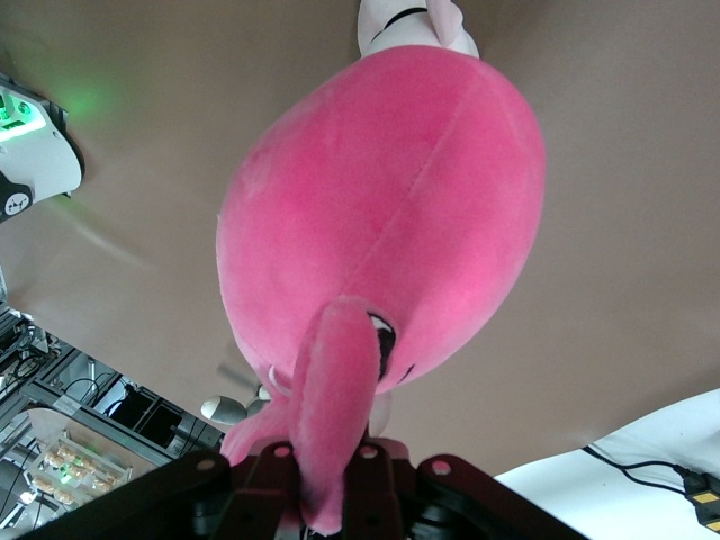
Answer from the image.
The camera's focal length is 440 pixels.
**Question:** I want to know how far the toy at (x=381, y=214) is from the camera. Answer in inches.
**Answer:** 5.6in

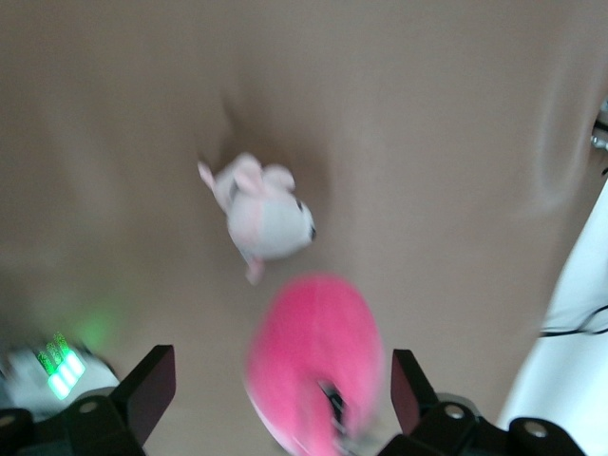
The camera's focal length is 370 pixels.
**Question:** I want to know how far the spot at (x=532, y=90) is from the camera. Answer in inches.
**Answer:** 19.4in

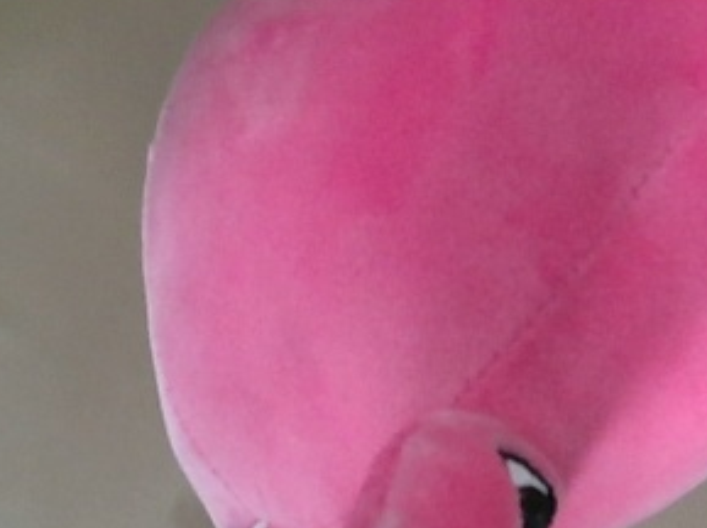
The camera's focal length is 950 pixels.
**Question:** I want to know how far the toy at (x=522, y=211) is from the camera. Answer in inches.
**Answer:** 5.5in

